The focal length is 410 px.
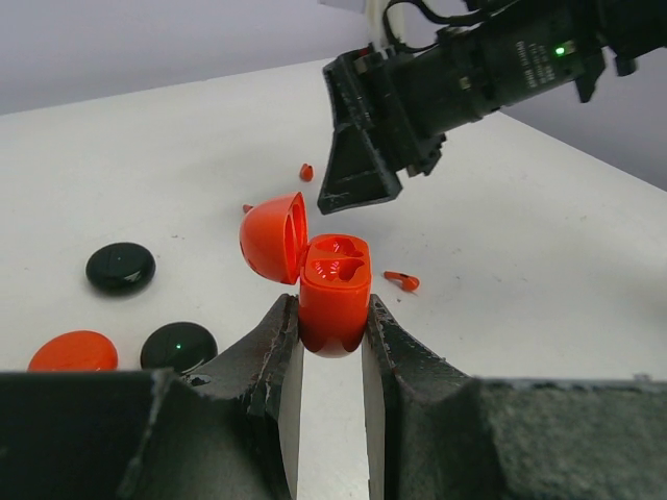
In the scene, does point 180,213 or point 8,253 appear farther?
point 180,213

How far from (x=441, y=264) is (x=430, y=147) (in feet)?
0.460

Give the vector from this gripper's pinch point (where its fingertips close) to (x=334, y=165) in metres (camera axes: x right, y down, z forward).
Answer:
(0.000, -0.086, 0.162)

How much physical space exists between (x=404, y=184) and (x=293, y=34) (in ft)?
1.329

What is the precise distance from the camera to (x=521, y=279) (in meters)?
0.404

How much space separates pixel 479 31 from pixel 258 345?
0.243 m

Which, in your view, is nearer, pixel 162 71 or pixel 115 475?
pixel 115 475

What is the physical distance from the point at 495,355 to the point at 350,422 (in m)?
0.138

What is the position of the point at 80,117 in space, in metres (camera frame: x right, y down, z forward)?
(-0.305, -0.165, 0.487)

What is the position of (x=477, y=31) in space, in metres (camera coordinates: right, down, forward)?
(0.088, -0.136, 0.248)

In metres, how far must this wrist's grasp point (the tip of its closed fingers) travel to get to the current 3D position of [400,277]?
0.225

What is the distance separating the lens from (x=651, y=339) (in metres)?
0.373

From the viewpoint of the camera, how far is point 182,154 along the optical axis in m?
0.465

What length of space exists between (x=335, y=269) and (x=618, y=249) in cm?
47.8

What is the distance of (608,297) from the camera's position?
405mm

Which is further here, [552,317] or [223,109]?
[223,109]

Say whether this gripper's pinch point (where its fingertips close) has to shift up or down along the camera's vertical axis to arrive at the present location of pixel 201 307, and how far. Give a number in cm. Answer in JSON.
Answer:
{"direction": "down", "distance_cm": 2.4}

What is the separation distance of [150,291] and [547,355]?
32.9cm

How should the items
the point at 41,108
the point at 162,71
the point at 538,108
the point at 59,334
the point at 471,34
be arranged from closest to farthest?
the point at 471,34
the point at 59,334
the point at 41,108
the point at 162,71
the point at 538,108

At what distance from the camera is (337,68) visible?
26.0 centimetres

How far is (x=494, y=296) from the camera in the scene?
0.380 meters

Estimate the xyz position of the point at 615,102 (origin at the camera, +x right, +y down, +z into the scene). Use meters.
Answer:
(0.436, -0.235, 0.625)

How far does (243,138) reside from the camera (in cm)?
51.3

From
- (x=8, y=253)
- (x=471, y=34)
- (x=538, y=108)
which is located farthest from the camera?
(x=538, y=108)

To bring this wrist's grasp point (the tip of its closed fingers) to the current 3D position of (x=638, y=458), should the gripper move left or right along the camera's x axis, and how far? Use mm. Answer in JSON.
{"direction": "right", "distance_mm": 22}

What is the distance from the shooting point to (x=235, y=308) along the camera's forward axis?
0.323 meters

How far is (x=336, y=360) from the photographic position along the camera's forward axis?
0.996 ft
